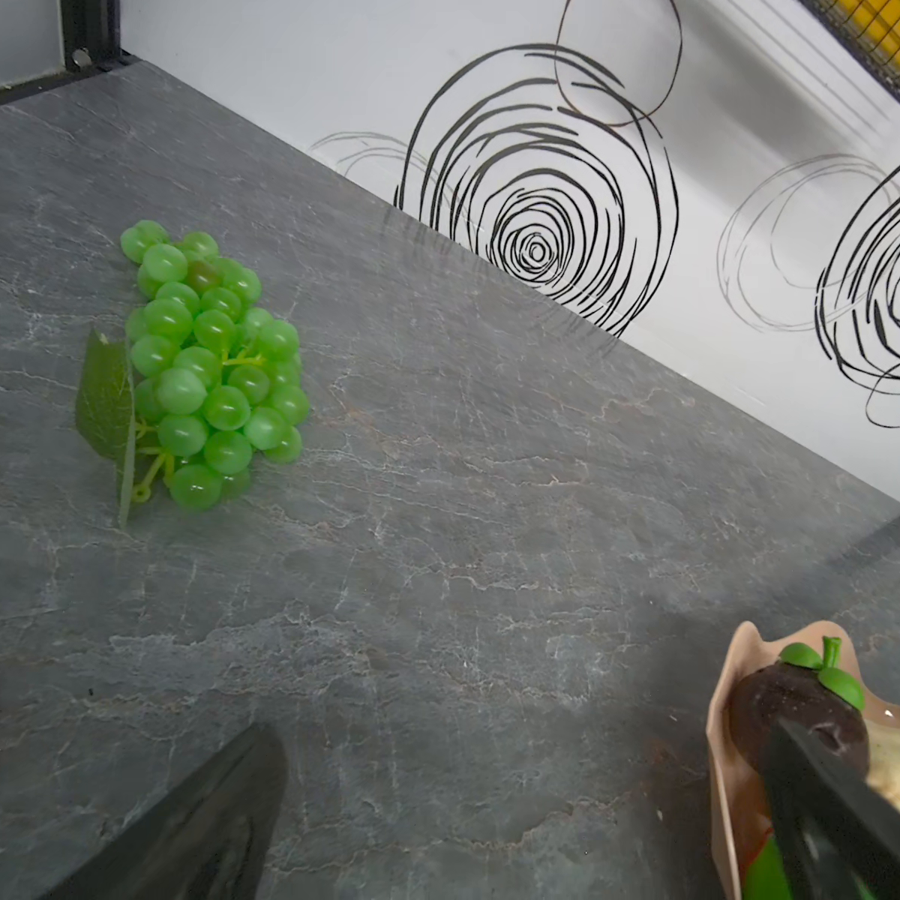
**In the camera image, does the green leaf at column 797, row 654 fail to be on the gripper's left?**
yes

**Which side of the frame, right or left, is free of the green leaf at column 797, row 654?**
left

